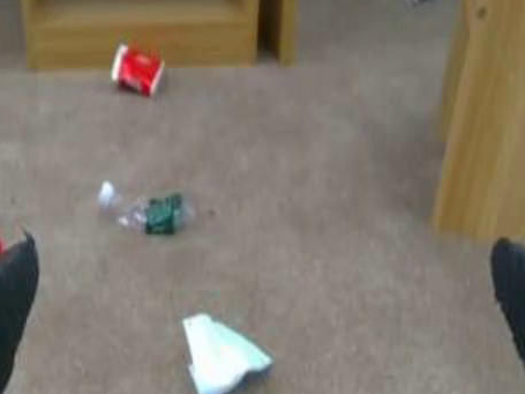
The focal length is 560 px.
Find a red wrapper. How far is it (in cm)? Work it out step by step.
Pixel: (137, 73)
Edges: (115, 63), (160, 79)
Size in the image = sqrt((160 - 115)^2 + (79 - 63)^2) = 48 px
Real size ≈ 11.3 cm
Depth = focal length * real size / size in the image = 560 * 11.3 / 48 = 131.8 cm
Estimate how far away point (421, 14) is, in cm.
185.4
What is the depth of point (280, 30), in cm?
146.0
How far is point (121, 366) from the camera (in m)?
0.741
